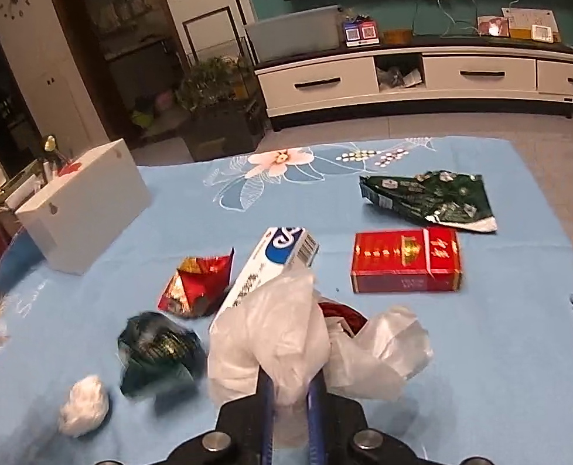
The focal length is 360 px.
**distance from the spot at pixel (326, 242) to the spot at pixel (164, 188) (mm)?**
348 mm.

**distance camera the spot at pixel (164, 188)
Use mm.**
589 mm.

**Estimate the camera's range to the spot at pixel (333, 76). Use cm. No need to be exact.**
168 cm.

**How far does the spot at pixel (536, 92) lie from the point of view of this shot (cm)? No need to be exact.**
142 cm.

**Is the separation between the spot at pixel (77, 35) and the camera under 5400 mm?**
Yes.

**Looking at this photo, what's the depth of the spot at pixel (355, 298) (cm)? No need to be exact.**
29 cm.

